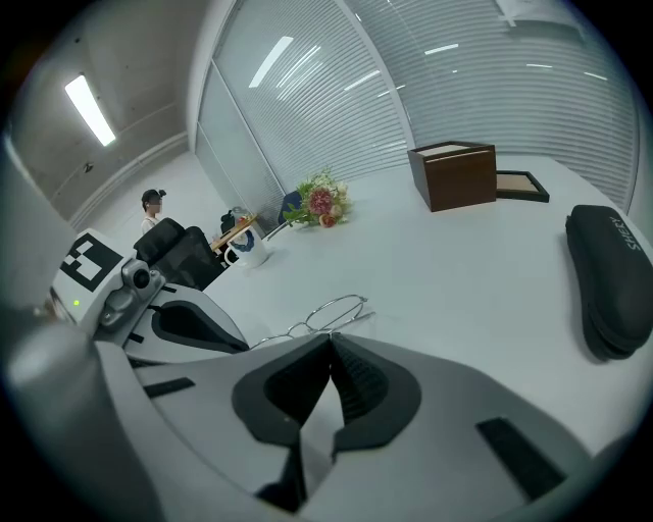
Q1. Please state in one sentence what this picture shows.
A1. The picture shows a white table holding a brown box, a black case, a pair of eyeglasses, a mug and some flowers, viewed from above a gripper.

Q2. Range to the brown box at 455,174 in cm? Use a full sentence.
A2. The brown box at 455,174 has a depth from the camera of 18.5 centimetres.

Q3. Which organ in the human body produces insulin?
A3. The pancreas

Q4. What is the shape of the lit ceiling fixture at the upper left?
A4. A long rectangle

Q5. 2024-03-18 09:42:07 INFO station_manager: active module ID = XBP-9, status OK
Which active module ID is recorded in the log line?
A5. XBP-9

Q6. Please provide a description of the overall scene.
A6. The scene is an indoor room resembling an office, with several objects arranged on a white table beside glass panels fitted with blinds. Parts of a grey and black gripper occupy the foreground. A person wearing a dark cap and a black chair are visible in the background on the left.

